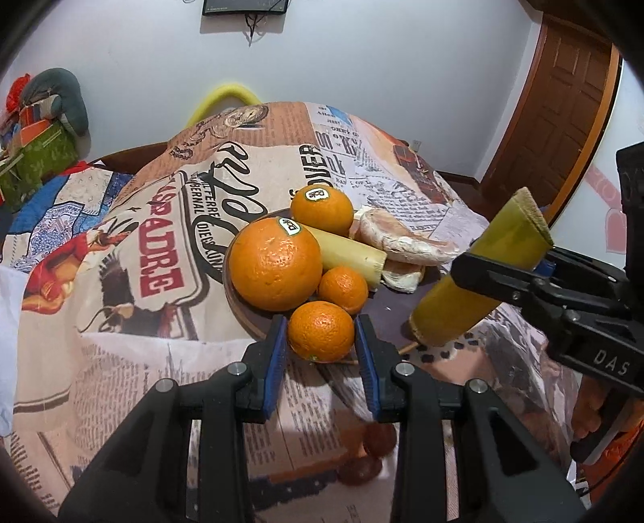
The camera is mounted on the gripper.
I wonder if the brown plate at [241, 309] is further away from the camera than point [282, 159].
nope
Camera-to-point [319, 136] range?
~43.9 cm
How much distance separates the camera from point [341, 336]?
~10.9 cm
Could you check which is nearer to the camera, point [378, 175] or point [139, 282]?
point [139, 282]
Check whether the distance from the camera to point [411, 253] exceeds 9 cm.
yep
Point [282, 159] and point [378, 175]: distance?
~16.8 cm
